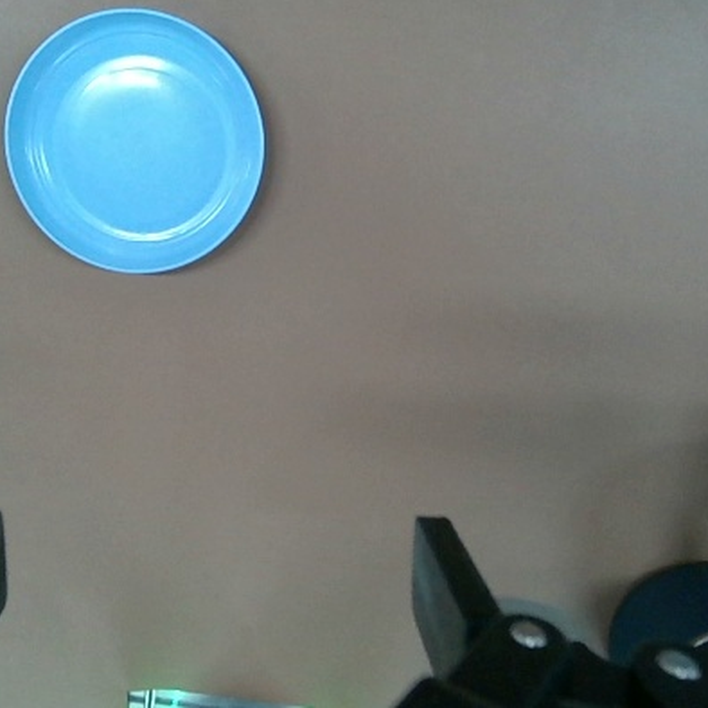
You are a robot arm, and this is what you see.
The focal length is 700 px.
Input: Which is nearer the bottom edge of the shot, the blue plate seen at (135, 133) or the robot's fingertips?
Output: the robot's fingertips
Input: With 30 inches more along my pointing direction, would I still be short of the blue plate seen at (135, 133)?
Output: no
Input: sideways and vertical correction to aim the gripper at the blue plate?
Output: left: 3.3 inches; up: 5.1 inches
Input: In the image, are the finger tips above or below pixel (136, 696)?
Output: above
